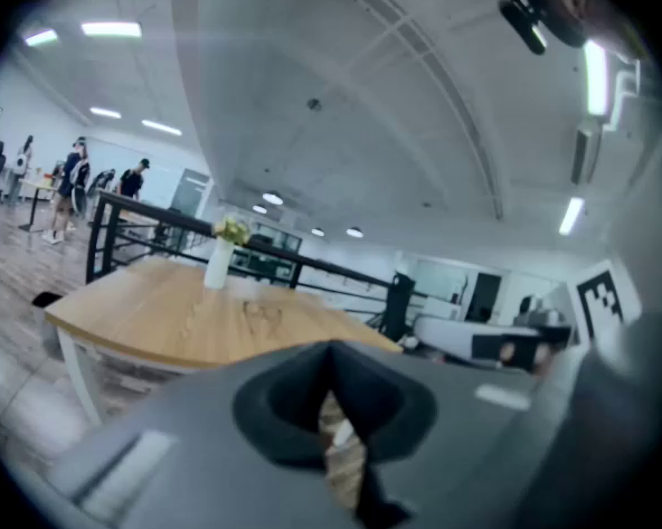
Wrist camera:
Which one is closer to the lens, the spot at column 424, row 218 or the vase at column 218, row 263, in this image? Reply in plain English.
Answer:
the vase at column 218, row 263
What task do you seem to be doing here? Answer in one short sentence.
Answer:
It isn't clear, but I may be about to pick something up from the wooden table.
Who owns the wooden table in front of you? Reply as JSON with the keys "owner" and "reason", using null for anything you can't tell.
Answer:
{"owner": null, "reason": "The photo doesn't show who owns the table."}
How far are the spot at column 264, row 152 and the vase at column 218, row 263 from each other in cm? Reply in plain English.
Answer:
My estimate is 438 cm.
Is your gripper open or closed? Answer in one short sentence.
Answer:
My gripper's fingers look nearly closed, with their tips meeting and a gap between them lower down.
